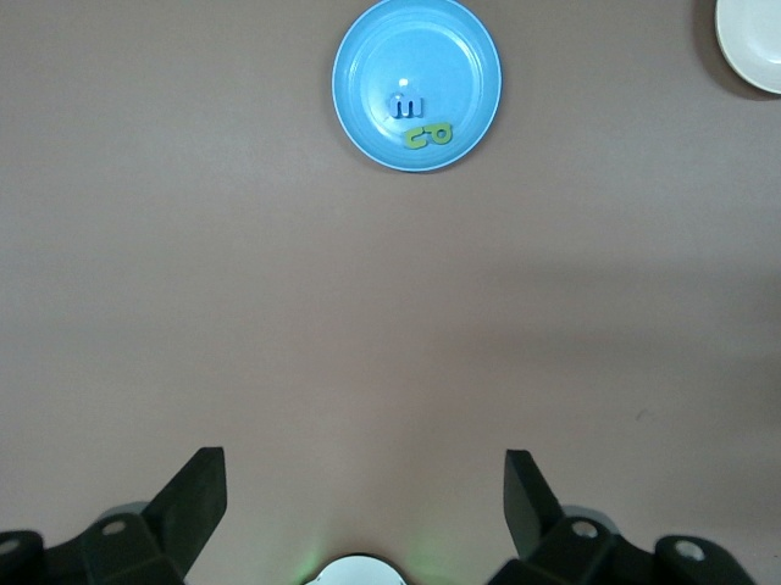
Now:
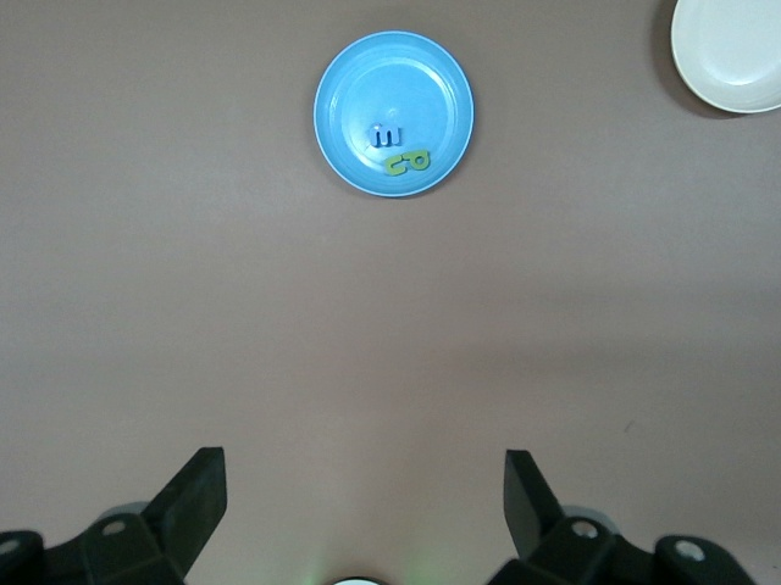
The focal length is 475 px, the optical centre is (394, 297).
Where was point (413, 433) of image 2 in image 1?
[421, 414]
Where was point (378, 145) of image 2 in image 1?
[399, 116]
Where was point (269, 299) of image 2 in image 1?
[279, 273]
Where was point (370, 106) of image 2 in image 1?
[391, 74]
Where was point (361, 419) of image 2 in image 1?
[370, 399]
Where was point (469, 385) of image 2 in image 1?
[481, 368]
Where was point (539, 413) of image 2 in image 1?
[551, 399]
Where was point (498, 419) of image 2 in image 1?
[509, 404]
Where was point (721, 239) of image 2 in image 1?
[749, 228]
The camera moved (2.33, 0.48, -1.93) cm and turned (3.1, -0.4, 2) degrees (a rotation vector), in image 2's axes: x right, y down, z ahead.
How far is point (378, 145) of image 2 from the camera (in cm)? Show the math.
Match in image 1: (399, 116)
Lens distortion: small
With the camera's turn undone = (399, 116) rotated by (-3.1, 0.4, -2) degrees = (396, 145)
Shift in x = 396 − 378 = 18 px
Pixels from centre = 396 − 394 = 2 px
Depth = (focal length × move right − pixels from centre × move ahead) / shift = (475 × 2.33 − 2 × (-1.93)) / 18 = (1106.75 − (-3.86)) / 18 = 1110.61 / 18 = 61.7 cm
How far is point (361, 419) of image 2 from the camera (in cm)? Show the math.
Match in image 1: (370, 399)
Lens distortion: small
With the camera's turn undone = (370, 399) rotated by (-3.1, 0.4, -2) degrees = (377, 427)
Shift in x = 377 − 361 = 16 px
Pixels from centre = 377 − 394 = -17 px
Depth = (focal length × move right − pixels from centre × move ahead) / shift = (475 × 2.33 − (-17) × (-1.93)) / 16 = (1106.75 − 32.81) / 16 = 1073.94 / 16 = 67.1 cm
